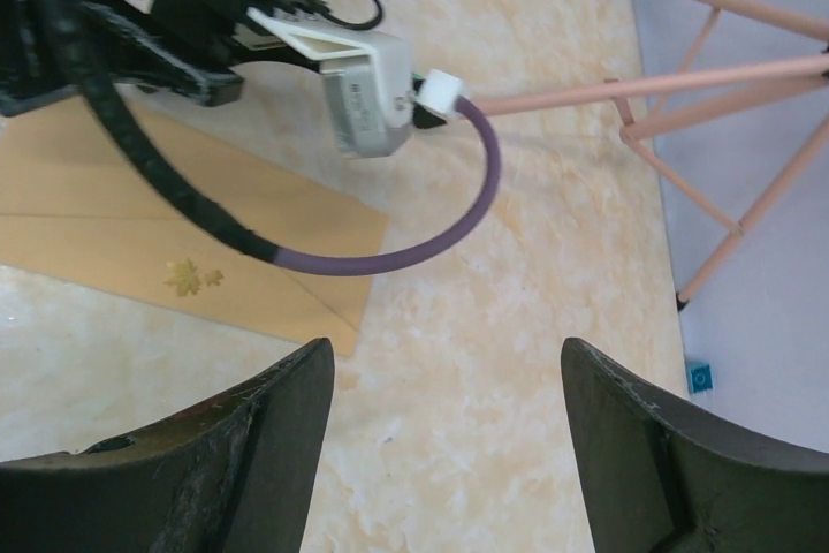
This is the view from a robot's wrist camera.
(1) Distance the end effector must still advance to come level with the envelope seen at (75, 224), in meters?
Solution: Around 0.119 m to go.
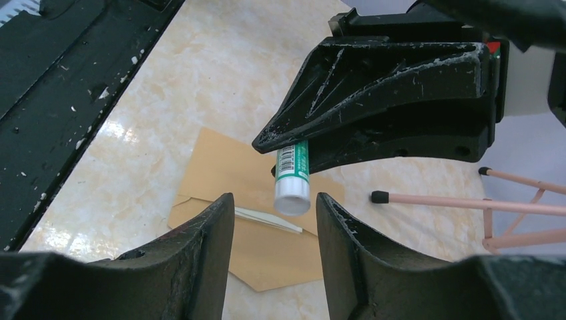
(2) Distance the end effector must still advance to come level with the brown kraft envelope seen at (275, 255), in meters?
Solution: Around 0.052 m to go.
